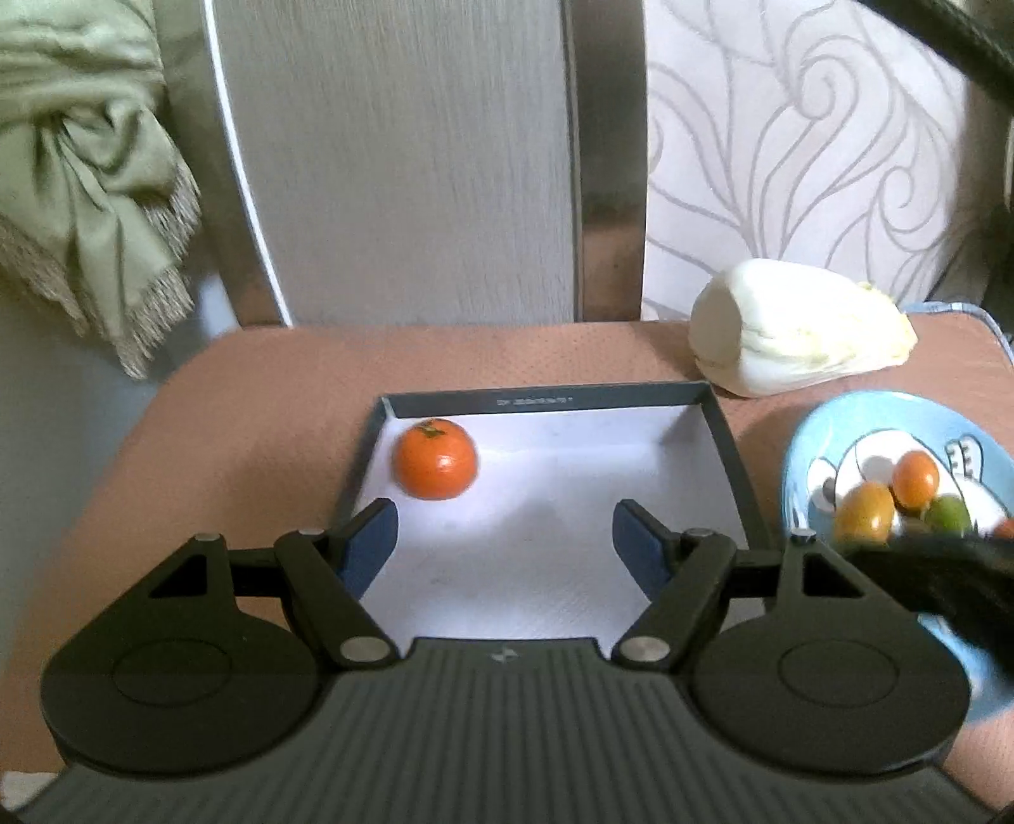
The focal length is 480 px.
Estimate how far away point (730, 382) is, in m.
0.258
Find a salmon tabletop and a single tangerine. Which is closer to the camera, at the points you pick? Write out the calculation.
Salmon tabletop: pixel (241, 406), depth ≈ 31.0 cm
Single tangerine: pixel (435, 460), depth ≈ 21.1 cm
Comparison: 21.1 < 31.0
Answer: single tangerine
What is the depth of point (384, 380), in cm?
31.8
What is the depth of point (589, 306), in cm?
39.3
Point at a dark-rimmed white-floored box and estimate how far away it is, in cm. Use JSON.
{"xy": [723, 431], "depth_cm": 21.0}
